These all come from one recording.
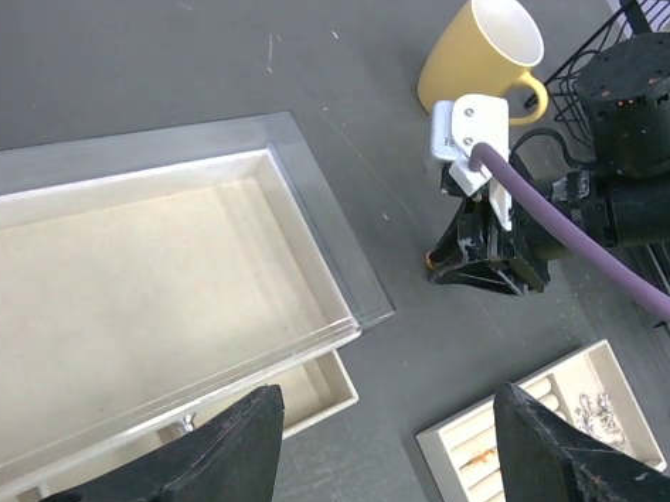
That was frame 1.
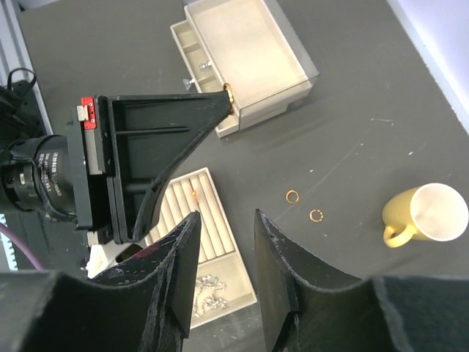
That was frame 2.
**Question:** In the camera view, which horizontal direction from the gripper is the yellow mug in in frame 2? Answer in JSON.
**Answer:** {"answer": "right"}

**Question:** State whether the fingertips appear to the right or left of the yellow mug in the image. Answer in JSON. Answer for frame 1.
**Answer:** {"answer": "left"}

